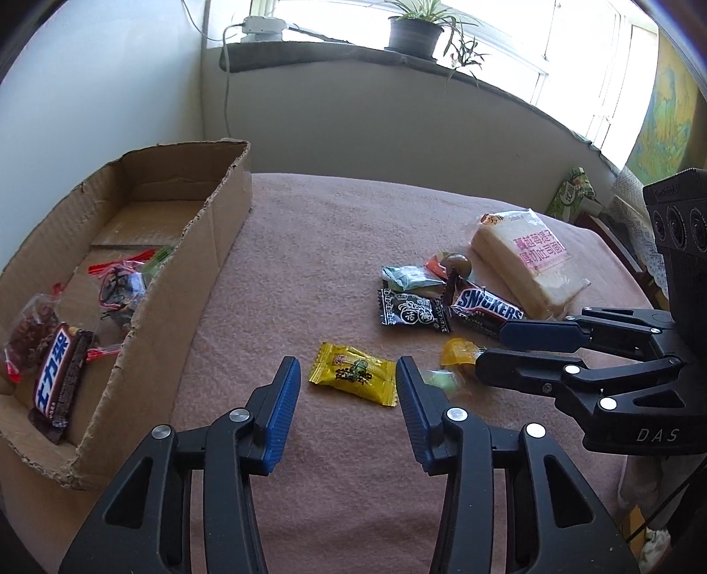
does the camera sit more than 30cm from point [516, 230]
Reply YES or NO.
NO
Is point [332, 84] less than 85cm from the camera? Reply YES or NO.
YES
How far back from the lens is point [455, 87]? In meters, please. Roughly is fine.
0.51m
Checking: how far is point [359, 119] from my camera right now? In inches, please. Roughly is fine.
22in
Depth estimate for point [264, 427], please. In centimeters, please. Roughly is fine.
7cm
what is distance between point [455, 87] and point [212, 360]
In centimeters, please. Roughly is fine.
76cm
